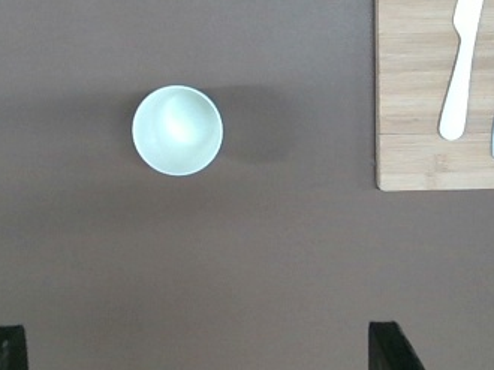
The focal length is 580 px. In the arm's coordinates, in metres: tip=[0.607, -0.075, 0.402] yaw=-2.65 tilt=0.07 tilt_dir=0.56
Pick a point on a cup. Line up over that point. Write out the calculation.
Cup: pixel (177, 122)
Where the gripper would land: (250, 131)
Gap right in the picture ≈ -0.069 m
Gap up in the picture ≈ 0.011 m
Picture right, in the arm's axes = (cos(yaw), sin(yaw)) = (cos(-2.65), sin(-2.65)) = (-0.882, -0.472)
Picture up, in the arm's axes = (-sin(yaw), cos(yaw)) = (0.472, -0.882)
Move = gap right × picture right + gap up × picture up = -0.069 × (-0.882, -0.472) + 0.011 × (0.472, -0.882) = (0.066, 0.023) m
Goal = tip + move = (0.607, -0.075) + (0.066, 0.023) = (0.673, -0.052) m
Length of the move = √(0.066² + 0.023²) = 0.070 m
Lined up before moving (within 0.02 m)? 0.070 ≥ 0.02, so no
